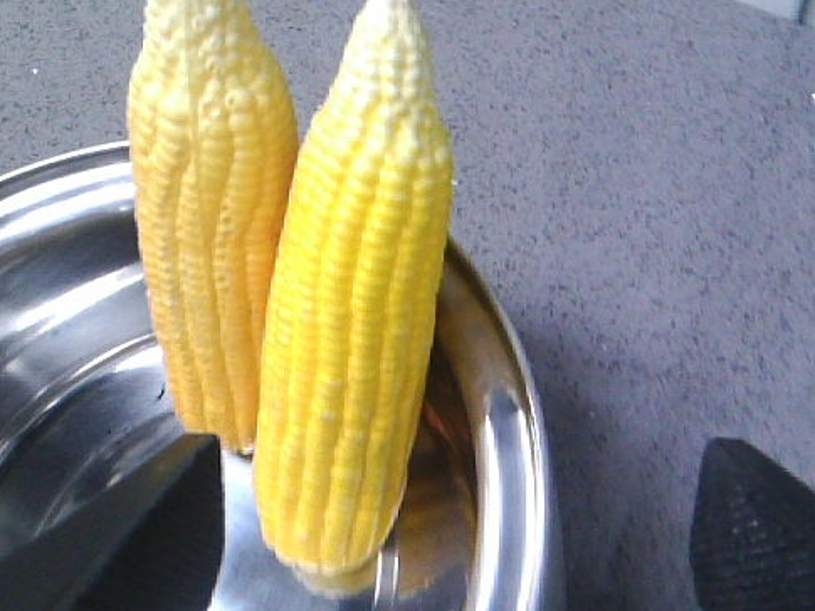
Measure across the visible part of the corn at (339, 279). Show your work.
Actual span ≈ 4.3 cm
Edges: (277, 270), (436, 293)
Apparent span = √((436 − 277)² + (293 − 270)²) = 161 px
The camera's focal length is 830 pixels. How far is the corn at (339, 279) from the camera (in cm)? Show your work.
Depth = focal length × actual span / apparent span = 830 × 4.3 / 161 = 22.2 cm
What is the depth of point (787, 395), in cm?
36.9
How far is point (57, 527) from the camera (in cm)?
8.8
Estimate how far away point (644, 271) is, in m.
0.408
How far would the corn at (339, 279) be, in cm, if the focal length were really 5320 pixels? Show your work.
Depth = focal length × actual span / apparent span = 5320 × 4.3 / 161 = 142.1 cm
